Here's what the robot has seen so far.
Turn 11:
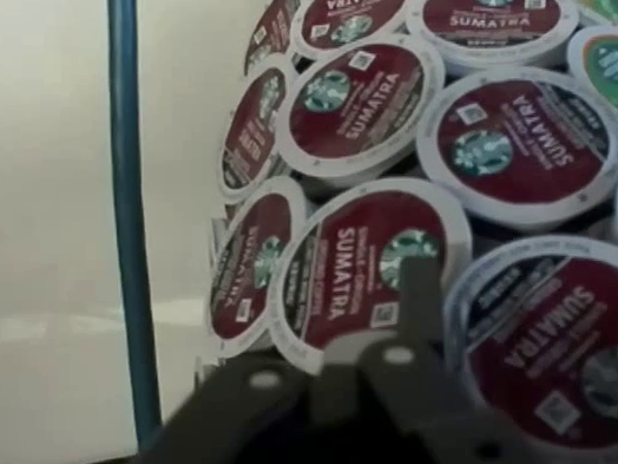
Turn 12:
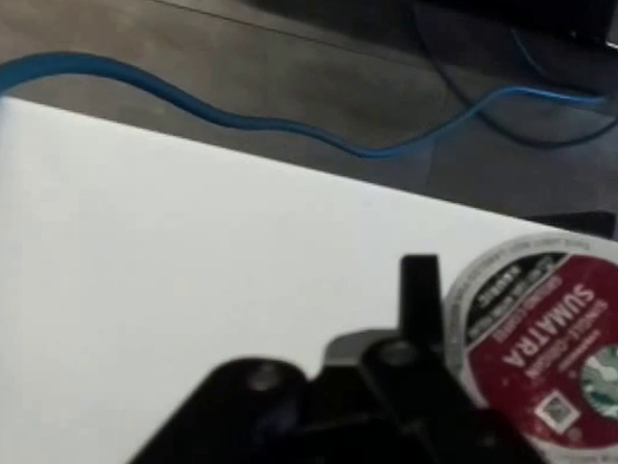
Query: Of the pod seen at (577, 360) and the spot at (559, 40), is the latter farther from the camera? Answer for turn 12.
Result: yes
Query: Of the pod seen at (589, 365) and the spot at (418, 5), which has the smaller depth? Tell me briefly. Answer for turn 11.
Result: The pod seen at (589, 365) is nearer.
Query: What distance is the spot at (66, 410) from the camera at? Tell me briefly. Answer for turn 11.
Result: 562 mm, roughly.
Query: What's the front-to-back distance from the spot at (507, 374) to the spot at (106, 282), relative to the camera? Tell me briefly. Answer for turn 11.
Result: Around 335 mm, I think.
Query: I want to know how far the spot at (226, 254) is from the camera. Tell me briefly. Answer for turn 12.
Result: I'd estimate 302 mm.
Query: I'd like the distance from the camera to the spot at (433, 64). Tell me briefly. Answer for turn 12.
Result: Close to 1239 mm.
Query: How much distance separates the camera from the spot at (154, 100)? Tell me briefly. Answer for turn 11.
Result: Estimated at 406 mm.
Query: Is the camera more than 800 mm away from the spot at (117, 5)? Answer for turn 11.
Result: no
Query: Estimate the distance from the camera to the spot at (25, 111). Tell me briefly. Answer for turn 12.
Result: 305 mm or so.
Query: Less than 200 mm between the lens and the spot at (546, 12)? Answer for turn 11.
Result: no
